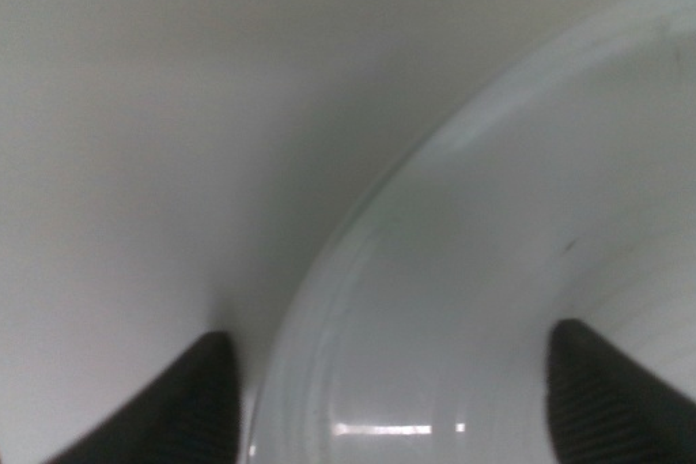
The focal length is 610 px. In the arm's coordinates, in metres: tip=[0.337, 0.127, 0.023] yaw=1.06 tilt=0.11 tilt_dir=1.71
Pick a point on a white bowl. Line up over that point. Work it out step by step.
White bowl: at (600, 203)
Spot straight below the gripper: (398, 347)
Gap right in the image ≈ 0.042 m
Gap up in the image ≈ 0.027 m
Image right, in the arm's axes = (cos(yaw), sin(yaw)) = (cos(1.06), sin(1.06)) = (0.489, 0.872)
Image up, in the arm's axes = (-sin(yaw), cos(yaw)) = (-0.872, 0.489)
Move = gap right · image right + gap up · image up = 0.042 · (0.489, 0.872) + 0.027 · (-0.872, 0.489) = (-0.003, 0.050) m
Goal = tip + move = (0.337, 0.127) + (-0.003, 0.050) = (0.334, 0.177) m
Distance to move = √((-0.003)² + 0.050²) = 0.050 m
Already lined up (within 0.02 m)? 0.050 ≥ 0.02, so no
